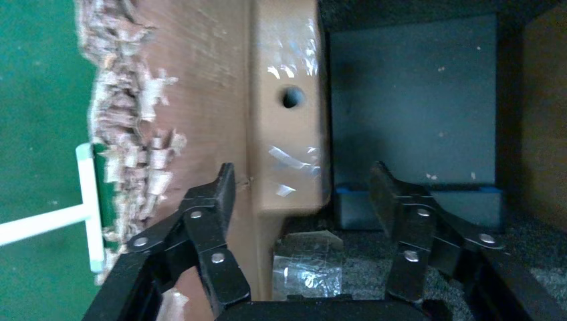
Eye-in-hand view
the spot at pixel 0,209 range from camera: 0.491 metres.
